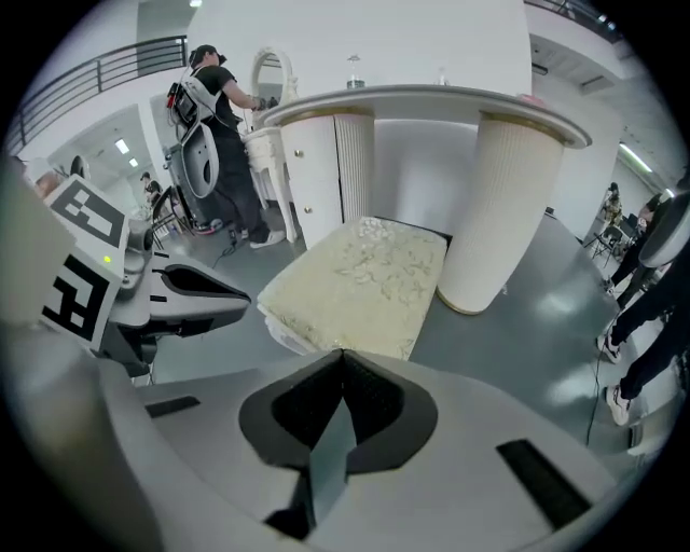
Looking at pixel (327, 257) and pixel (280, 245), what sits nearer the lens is pixel (327, 257).
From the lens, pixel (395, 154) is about 786 mm away.
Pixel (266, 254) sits 1063 mm from the camera.
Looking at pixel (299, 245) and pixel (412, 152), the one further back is pixel (299, 245).
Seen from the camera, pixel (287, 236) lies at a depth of 1129 mm.
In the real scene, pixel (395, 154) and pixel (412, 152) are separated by 100 mm, point to point.
